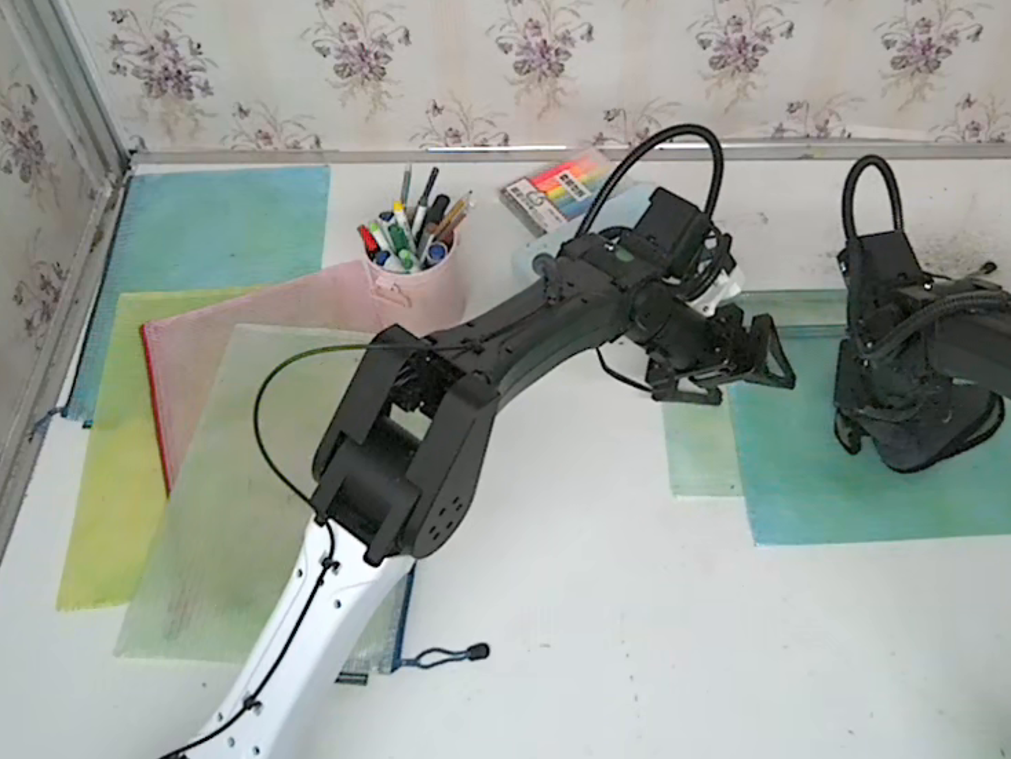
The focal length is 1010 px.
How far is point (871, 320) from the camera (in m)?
0.788
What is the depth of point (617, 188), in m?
0.878
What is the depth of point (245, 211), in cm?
118.1
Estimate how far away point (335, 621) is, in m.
0.640
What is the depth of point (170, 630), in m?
0.854
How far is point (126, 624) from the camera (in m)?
0.860
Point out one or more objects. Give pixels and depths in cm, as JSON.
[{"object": "blue mesh document bag", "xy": [175, 232], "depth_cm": 116.0}, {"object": "yellow mesh document bag", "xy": [120, 499], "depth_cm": 94.1}]
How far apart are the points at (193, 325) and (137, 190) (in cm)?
22.7
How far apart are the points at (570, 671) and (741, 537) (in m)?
0.197
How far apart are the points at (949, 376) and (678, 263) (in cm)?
25.7
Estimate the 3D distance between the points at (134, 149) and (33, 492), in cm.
47.1
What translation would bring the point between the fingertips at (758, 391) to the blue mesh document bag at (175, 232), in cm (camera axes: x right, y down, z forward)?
-63.7, -15.9, 18.1
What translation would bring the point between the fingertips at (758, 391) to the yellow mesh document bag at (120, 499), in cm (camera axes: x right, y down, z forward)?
-60.4, 9.5, -3.9
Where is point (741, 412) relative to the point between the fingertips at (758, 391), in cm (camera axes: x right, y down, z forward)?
-1.1, 2.5, 3.0
